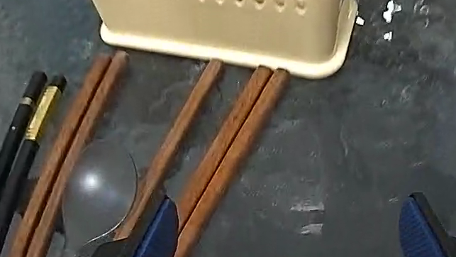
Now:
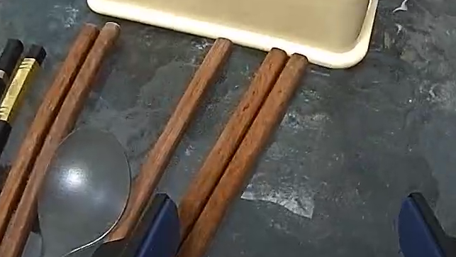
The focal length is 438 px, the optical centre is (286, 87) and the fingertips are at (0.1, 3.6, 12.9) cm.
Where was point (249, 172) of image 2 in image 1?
[238, 172]
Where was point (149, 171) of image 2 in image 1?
[152, 176]
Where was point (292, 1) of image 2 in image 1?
[269, 22]
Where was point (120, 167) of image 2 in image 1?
[129, 174]
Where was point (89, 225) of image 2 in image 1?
[104, 225]
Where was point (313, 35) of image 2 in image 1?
[292, 50]
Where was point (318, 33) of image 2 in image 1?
[297, 48]
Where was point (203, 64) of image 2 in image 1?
[199, 82]
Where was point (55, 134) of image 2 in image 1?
[75, 149]
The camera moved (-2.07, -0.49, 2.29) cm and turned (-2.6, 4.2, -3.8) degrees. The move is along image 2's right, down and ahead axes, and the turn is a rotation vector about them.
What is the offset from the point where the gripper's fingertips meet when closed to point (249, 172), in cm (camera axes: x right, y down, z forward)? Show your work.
In image 1: (238, 172)
Lens distortion: small
With the camera's turn undone = (238, 172) rotated by (2.6, -4.2, 3.8) degrees = (201, 148)
Parallax in x = 201 − 249 = -48 px
Pixels from centre = 201 − 286 = -85 px
Depth = (focal length × move right − pixels from centre × move ahead) / parallax = (438 × (-2.07) − (-85) × 2.29) / (-48) = (-906.66 − (-194.65)) / (-48) = -712.01 / (-48) = 14.8 cm
Right of the camera = (x − centre x) × depth / focal length = (249 − 286) × 14.8 / 438 = -1.3 cm
Down from the camera = (y − centre y) × depth / focal length = (172 − 87) × 14.8 / 438 = 2.9 cm
Offset = (right, down, depth) − fingertips = (-1.3, 2.9, 14.8) − (0.1, 3.6, 12.9) = (-1.4, -0.7, 1.9) cm
Would the fingertips close on that exact spot? no
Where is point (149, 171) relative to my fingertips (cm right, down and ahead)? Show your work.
In image 1: (152, 176)
Lens distortion: small
With the camera's turn undone = (152, 176) rotated by (2.6, -4.2, 3.8) degrees = (112, 147)
Parallax in x = 112 − 149 = -37 px
Pixels from centre = 112 − 286 = -174 px
Depth = (focal length × move right − pixels from centre × move ahead) / parallax = (438 × (-2.07) − (-174) × 2.29) / (-37) = (-906.66 − (-398.46)) / (-37) = -508.2 / (-37) = 13.7 cm
Right of the camera ≈ -4.5 cm
Down from the camera ≈ 2.8 cm
Offset = (right, down, depth) − fingertips = (-4.5, 2.8, 13.7) − (0.1, 3.6, 12.9) = (-4.6, -0.8, 0.8) cm
Would the fingertips close on that exact spot? maybe
